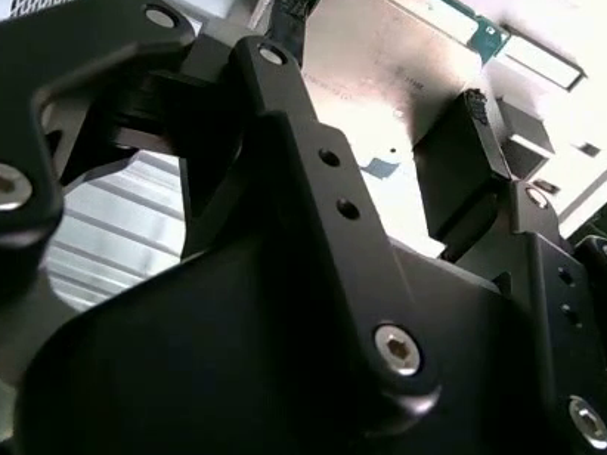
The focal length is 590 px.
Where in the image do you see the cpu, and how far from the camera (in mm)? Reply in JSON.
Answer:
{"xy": [400, 49], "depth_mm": 140}

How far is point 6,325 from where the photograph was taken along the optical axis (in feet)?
0.216

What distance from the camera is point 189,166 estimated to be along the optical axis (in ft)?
0.370

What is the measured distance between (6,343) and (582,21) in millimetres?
345

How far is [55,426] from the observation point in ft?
0.183

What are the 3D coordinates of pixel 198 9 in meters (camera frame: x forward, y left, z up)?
(0.338, 0.061, 0.128)

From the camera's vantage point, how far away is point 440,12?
0.135m

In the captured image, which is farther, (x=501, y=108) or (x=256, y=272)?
(x=501, y=108)

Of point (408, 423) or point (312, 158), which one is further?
point (312, 158)

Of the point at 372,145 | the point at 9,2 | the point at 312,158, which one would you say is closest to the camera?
the point at 312,158

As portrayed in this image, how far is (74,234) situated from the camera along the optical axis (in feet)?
1.546

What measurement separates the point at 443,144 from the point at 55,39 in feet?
0.318

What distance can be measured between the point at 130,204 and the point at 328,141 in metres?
0.377

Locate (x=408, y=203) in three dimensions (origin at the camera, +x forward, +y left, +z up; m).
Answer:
(0.428, -0.077, 0.018)

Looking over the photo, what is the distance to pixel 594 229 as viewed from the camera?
1489 millimetres

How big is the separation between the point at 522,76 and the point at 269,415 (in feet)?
1.092

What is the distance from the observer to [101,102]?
0.100m

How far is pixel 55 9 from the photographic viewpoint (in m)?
0.092
